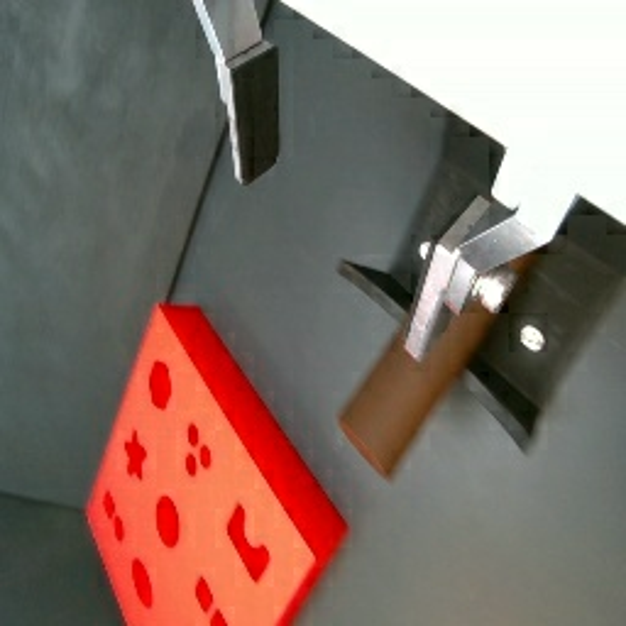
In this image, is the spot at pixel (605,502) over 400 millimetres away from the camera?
No

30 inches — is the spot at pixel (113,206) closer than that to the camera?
Yes

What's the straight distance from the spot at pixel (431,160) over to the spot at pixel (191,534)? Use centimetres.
30.3 centimetres

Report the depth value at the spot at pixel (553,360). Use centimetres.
22.1 centimetres

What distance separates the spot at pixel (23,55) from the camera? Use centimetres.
33.6 centimetres

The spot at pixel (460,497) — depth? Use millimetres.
257 millimetres

